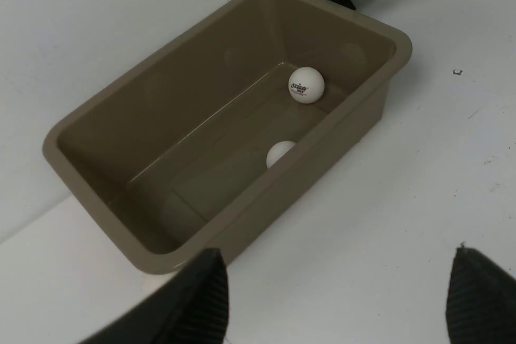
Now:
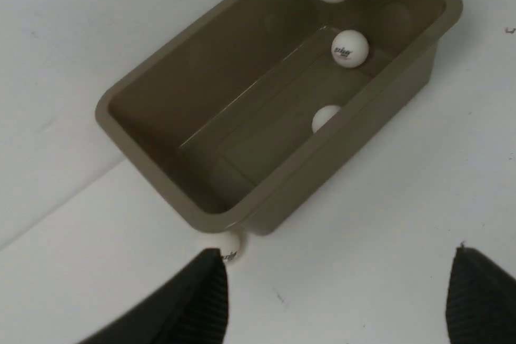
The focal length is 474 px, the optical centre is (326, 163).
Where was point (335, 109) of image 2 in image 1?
[290, 144]
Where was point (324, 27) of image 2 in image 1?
[282, 63]
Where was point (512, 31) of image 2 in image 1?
[459, 73]
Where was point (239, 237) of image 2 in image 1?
hidden
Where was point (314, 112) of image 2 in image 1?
[268, 147]
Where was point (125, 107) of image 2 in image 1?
[75, 140]
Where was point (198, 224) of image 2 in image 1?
[144, 265]
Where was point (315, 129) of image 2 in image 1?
[269, 164]
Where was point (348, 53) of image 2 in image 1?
[304, 89]
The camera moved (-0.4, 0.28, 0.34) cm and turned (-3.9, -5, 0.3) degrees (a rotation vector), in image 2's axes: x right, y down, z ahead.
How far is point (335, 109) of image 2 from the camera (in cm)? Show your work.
Match in image 1: (290, 144)
Lens distortion: small
With the camera's turn undone = (290, 144) rotated by (3.9, 5, -0.3) degrees = (331, 112)
Parallax in x = 331 - 335 = -4 px, too small to triangulate
Depth ≈ 45.6 cm
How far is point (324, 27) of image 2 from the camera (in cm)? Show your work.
Match in image 1: (282, 63)
Lens distortion: small
With the camera's turn undone = (282, 63) rotated by (3.9, 5, -0.3) degrees = (323, 29)
Parallax in y = 29 - 27 = 2 px, too small to triangulate
Depth ≈ 57.4 cm
